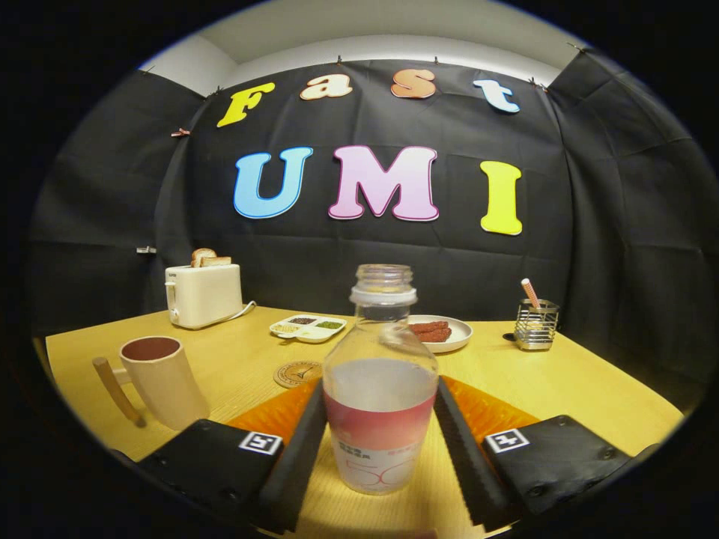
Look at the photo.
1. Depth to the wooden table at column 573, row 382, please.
0.221 m
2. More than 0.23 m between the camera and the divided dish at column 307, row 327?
Yes
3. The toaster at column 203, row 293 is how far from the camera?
0.508 m
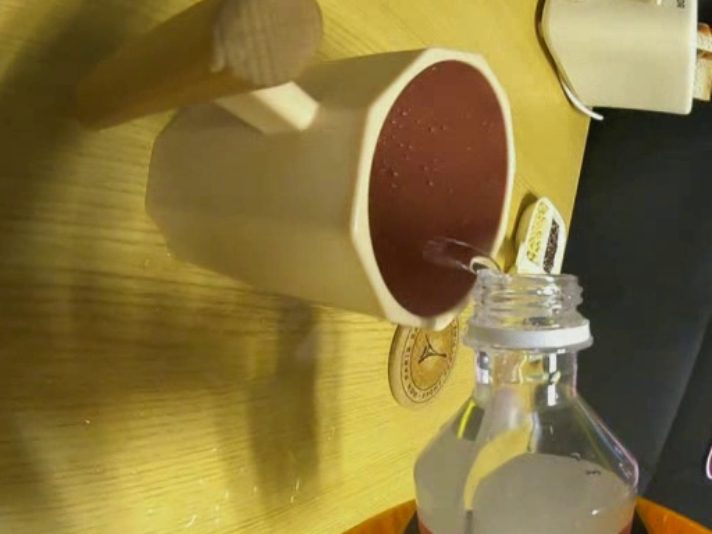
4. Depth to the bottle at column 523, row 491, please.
0.084 m
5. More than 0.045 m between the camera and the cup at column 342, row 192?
Yes
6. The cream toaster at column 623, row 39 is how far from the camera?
0.325 m
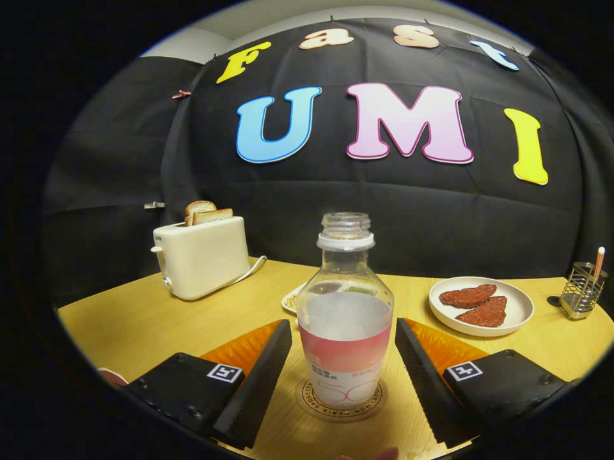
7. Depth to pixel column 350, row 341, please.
0.097 m
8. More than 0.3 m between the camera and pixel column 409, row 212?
Yes
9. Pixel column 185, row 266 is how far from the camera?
0.350 m
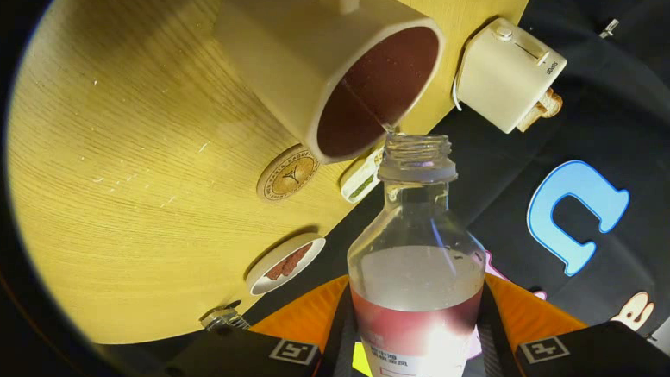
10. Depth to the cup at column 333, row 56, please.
0.067 m
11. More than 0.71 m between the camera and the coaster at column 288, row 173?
No
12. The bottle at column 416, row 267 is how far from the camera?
0.097 m
